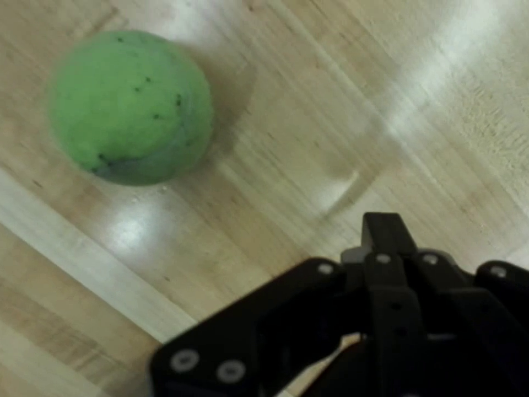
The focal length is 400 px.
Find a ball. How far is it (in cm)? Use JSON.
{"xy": [132, 108], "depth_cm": 14.9}
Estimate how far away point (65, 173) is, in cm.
21.8
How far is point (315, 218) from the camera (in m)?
0.23
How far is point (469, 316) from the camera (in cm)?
9.2
